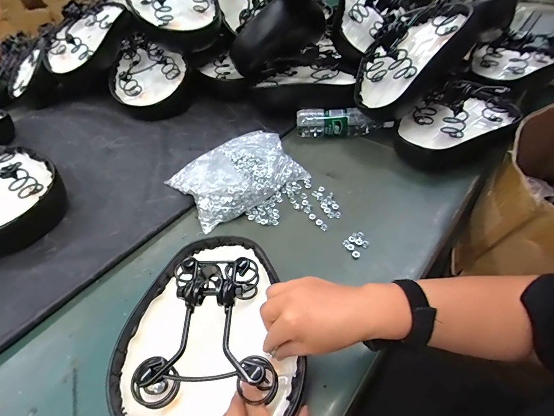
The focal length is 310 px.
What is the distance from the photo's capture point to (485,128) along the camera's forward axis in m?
0.650

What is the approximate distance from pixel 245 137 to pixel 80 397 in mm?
537

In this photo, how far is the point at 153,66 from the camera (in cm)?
86.7

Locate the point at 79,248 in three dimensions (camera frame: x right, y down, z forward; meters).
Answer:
(-0.354, 0.074, 0.557)

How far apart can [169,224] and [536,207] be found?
631mm

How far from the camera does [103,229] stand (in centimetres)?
58.5

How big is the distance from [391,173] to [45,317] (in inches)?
26.30

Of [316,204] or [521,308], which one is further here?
[316,204]

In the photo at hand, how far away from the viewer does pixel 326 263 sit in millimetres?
521

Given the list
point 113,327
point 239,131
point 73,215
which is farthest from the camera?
point 239,131

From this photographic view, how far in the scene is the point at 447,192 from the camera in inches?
23.80

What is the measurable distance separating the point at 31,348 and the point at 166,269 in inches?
9.13

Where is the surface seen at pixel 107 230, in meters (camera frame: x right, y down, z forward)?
(-0.318, 0.042, 0.583)

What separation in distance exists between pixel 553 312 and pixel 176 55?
36.03 inches

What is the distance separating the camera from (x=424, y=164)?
0.636 meters

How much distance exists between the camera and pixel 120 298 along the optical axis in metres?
0.500

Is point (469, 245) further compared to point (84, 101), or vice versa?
point (84, 101)

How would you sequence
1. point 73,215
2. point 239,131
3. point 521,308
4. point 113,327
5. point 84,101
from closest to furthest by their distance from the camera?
point 521,308 < point 113,327 < point 73,215 < point 239,131 < point 84,101

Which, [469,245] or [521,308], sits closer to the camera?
[521,308]

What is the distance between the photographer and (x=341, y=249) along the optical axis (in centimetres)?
53.4

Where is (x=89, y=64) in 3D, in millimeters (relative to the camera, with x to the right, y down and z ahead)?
(-516, -396, 855)

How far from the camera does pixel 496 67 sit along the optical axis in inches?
32.49

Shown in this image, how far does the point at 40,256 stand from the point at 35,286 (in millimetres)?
66
